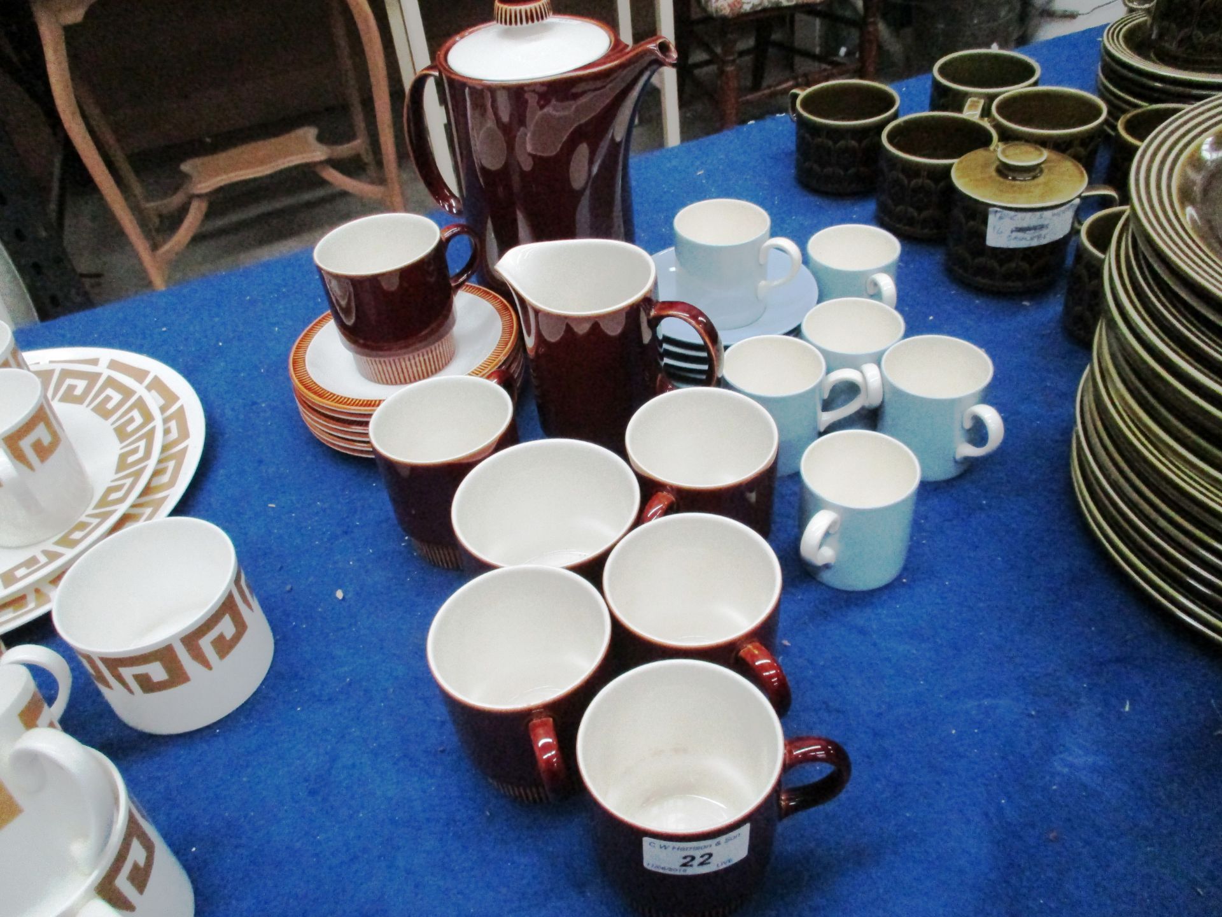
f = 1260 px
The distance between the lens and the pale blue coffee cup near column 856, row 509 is 57.2 cm.
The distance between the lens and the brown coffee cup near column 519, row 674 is 56.4 cm.
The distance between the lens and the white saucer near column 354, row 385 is 69.3 cm.
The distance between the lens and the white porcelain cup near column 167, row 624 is 60.0 cm.
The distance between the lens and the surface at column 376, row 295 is 65.1 cm.
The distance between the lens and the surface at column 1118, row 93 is 81.9 cm.
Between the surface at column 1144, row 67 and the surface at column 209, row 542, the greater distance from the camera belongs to the surface at column 1144, row 67.
